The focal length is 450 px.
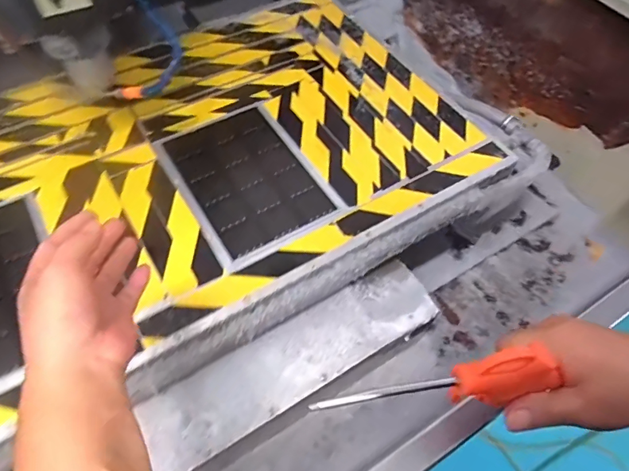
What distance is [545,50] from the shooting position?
2.694ft

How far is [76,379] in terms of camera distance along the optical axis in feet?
0.915

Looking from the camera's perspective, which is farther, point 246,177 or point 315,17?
point 315,17

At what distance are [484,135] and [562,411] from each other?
55.6 centimetres

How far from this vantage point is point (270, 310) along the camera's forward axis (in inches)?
23.63

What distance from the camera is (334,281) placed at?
2.076ft

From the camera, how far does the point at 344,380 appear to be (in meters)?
0.618

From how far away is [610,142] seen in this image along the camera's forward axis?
0.814 meters

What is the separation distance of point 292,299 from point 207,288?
11.4 centimetres

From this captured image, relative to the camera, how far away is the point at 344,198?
2.255 feet

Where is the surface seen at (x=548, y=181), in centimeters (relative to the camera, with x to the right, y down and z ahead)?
(48.7, -11.1, 93.8)

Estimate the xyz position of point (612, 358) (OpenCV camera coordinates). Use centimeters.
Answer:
(20.1, 8.3, 30.5)

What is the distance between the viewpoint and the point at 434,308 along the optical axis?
2.133ft

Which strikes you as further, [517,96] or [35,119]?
[517,96]

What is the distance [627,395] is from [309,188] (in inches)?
19.10

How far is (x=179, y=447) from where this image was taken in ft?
1.805

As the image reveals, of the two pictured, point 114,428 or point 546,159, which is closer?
point 114,428

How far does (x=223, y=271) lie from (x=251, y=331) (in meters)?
0.090

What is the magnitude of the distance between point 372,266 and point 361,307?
0.203 feet

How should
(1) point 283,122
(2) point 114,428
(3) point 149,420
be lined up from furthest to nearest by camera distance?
(1) point 283,122 > (3) point 149,420 > (2) point 114,428

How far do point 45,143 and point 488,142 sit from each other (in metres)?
0.729

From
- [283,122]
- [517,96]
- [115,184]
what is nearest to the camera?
[115,184]

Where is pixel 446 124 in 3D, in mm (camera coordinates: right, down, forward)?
(226, -190, 772)
